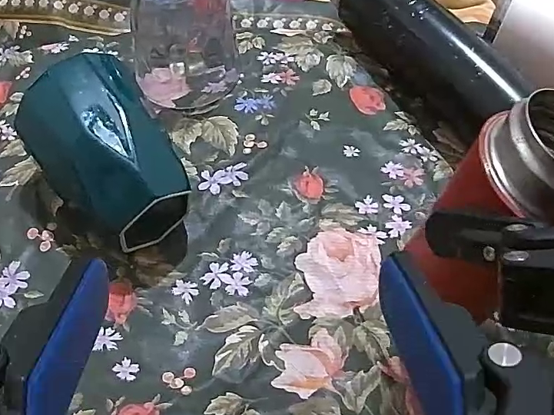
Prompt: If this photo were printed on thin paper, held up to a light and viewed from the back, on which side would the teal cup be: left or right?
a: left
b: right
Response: b

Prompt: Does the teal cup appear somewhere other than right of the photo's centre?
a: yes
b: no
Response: a

